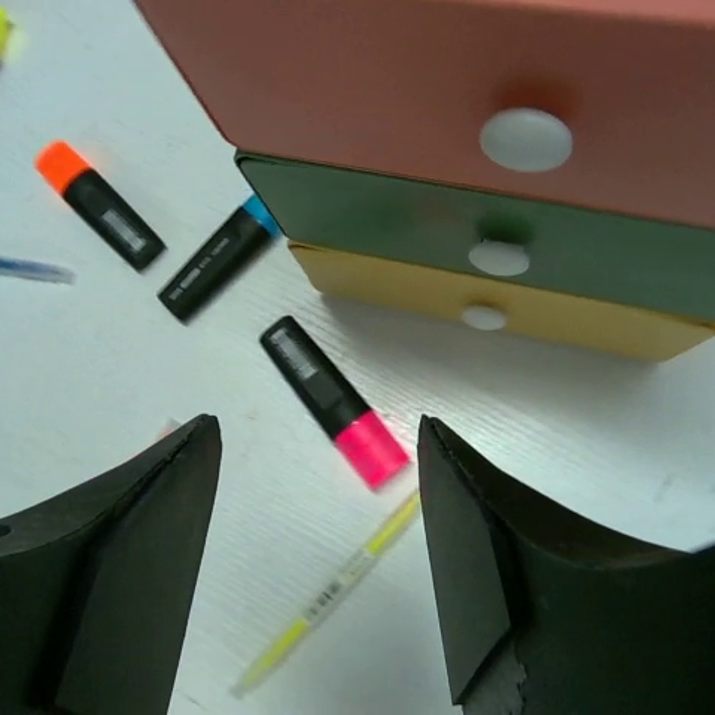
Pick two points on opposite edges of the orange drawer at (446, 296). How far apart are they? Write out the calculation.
Real size ≈ 18.3 cm
Edge pixels: (304, 270), (696, 344)
Apparent size = √((696 − 304)² + (344 − 270)²) = 399 px
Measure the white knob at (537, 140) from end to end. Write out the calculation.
Real size ≈ 2.1 cm
Edge pixels: (480, 140), (571, 140)
Apparent size = 571 − 480 = 91 px
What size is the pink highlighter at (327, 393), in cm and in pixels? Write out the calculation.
Real size ≈ 10.4 cm
Edge pixels: (273, 326), (392, 475)
Apparent size = √((392 − 273)² + (475 − 326)²) = 191 px
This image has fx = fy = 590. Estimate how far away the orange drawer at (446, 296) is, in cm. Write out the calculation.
Distance from the camera = focal length × real size ÷ apparent size = 590 × 18.3 ÷ 399 = 27.1 cm
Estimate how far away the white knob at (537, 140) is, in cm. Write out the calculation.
Distance from the camera = focal length × real size ÷ apparent size = 590 × 2.1 ÷ 91 = 13.6 cm
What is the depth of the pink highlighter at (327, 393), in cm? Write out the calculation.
Distance from the camera = focal length × real size ÷ apparent size = 590 × 10.4 ÷ 191 = 32.1 cm
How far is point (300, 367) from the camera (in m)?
0.316
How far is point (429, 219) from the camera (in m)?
0.203
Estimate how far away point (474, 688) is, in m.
0.091
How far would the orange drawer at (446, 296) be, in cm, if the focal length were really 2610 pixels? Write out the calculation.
Distance from the camera = focal length × real size ÷ apparent size = 2610 × 18.3 ÷ 399 = 119.7 cm
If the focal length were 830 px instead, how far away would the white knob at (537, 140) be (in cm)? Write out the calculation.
Distance from the camera = focal length × real size ÷ apparent size = 830 × 2.1 ÷ 91 = 19.2 cm
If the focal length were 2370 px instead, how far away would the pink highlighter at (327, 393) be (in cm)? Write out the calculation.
Distance from the camera = focal length × real size ÷ apparent size = 2370 × 10.4 ÷ 191 = 129.0 cm
